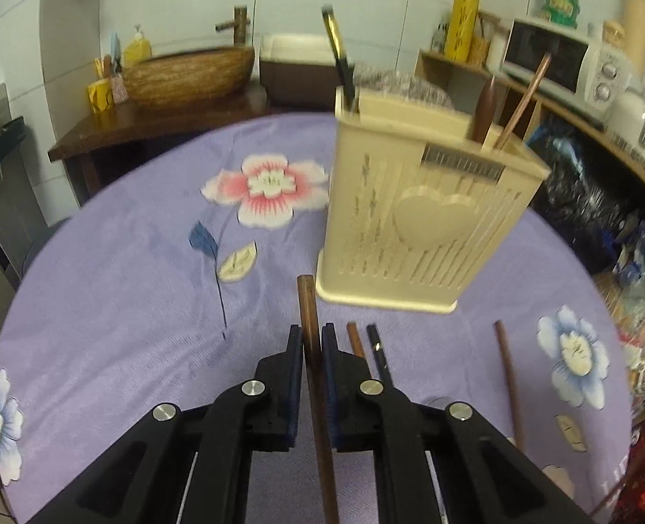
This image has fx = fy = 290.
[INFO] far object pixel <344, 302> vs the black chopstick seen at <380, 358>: pixel <344, 302>
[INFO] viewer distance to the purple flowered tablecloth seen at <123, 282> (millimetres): 222
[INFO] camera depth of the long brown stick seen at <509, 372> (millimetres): 204
